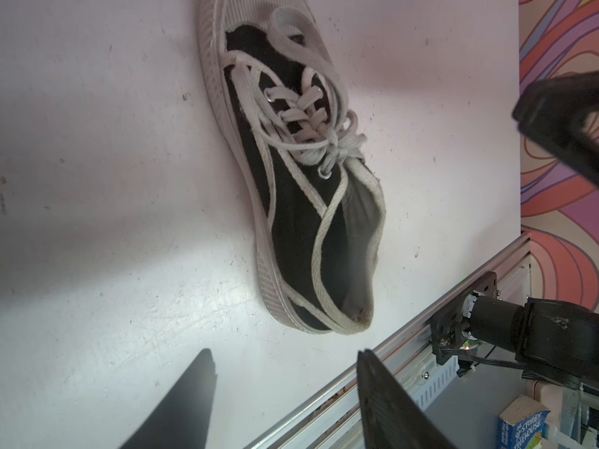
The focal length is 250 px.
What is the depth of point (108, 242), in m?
0.150
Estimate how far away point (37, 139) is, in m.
0.131
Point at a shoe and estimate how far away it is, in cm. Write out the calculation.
Location: (276, 88)
Edge pixels: (244, 175), (361, 144)
Size in pixels = √((361 - 244)² + (175 - 144)²) = 121 px
Real size ≈ 7.9 cm
Distance from the camera = focal length × real size / size in pixels = 250 × 7.9 / 121 = 16.3 cm
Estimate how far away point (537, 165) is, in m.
0.514
